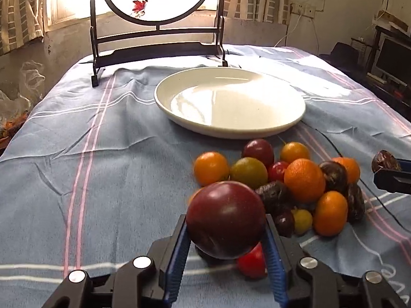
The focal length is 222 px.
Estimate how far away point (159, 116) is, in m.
0.347
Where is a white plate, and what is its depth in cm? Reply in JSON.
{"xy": [229, 102], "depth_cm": 39.0}
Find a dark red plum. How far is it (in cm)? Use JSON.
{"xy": [225, 220], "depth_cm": 10.2}
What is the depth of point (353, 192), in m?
0.207
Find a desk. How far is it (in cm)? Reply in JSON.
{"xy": [47, 182], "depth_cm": 21.3}
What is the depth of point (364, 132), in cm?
35.1
